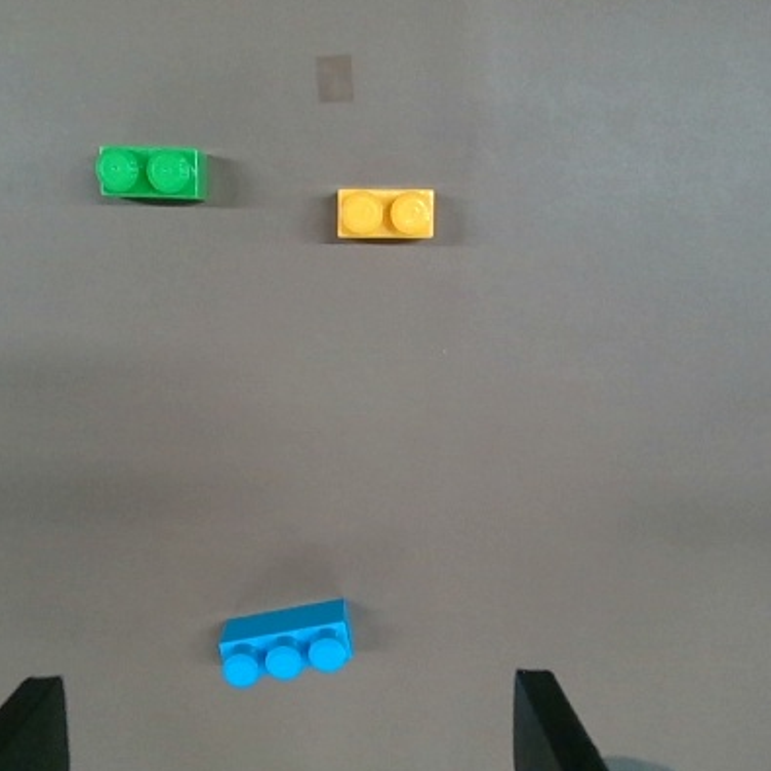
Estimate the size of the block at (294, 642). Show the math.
True size ≈ 9.9 cm
Edges: (220, 657), (352, 632)
Size in the image = √((352 - 220)² + (657 - 632)²) = 134 px
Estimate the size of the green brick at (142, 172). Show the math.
True size ≈ 7.0 cm
Edges: (96, 172), (207, 172)
Size in the image = 207 - 96 = 111 px
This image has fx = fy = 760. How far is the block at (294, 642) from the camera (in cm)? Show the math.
Depth = focal length · true size / size in the image = 760 · 9.9 / 134 = 56.1 cm
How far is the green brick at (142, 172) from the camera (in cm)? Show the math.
Depth = focal length · true size / size in the image = 760 · 7.0 / 111 = 47.9 cm
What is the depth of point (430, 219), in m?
0.491
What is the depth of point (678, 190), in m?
0.524
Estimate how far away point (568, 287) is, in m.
0.538
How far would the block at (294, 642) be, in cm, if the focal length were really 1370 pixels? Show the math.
Depth = focal length · true size / size in the image = 1370 · 9.9 / 134 = 101.2 cm
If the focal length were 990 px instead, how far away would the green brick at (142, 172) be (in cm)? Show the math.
Depth = focal length · true size / size in the image = 990 · 7.0 / 111 = 62.4 cm
